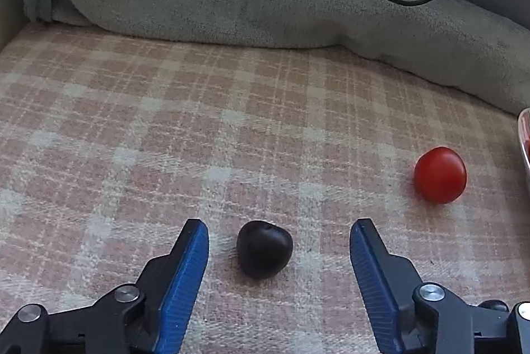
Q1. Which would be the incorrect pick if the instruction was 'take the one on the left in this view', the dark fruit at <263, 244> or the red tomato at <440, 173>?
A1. the red tomato

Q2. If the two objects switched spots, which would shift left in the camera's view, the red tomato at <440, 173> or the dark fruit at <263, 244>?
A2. the red tomato

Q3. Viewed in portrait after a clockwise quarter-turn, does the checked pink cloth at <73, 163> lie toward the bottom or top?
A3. top

